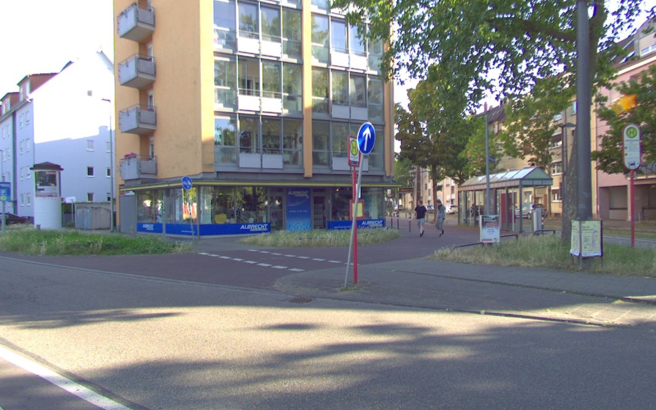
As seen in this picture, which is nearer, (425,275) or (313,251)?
(425,275)

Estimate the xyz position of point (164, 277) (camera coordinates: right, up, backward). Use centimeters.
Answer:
(-389, -168, -1016)

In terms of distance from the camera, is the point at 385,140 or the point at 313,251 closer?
the point at 313,251

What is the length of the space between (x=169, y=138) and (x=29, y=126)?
98.3 feet

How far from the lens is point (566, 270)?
1041cm

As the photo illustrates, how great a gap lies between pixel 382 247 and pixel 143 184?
14.6m

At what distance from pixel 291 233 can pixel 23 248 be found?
34.4ft

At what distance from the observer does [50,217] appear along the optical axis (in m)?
24.6

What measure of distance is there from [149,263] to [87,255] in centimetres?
371

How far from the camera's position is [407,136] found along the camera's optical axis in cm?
3195

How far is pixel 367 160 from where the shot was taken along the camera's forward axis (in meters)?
23.8

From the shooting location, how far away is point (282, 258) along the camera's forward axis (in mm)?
13894

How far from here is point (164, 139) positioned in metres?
23.6

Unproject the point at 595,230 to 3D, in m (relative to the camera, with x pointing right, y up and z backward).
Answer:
(6.56, -0.60, -10.60)

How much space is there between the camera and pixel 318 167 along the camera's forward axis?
22.6 metres

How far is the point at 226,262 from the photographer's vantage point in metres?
12.8

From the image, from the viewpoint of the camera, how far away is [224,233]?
839 inches

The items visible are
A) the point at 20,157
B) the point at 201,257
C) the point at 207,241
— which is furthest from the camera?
the point at 20,157

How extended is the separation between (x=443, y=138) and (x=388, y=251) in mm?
17844

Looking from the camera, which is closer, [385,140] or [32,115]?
[385,140]

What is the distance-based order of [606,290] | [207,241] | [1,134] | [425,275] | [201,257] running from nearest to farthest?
[606,290]
[425,275]
[201,257]
[207,241]
[1,134]

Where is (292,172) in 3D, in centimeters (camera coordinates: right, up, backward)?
(-182, 162, -2185)

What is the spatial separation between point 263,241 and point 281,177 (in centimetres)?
471
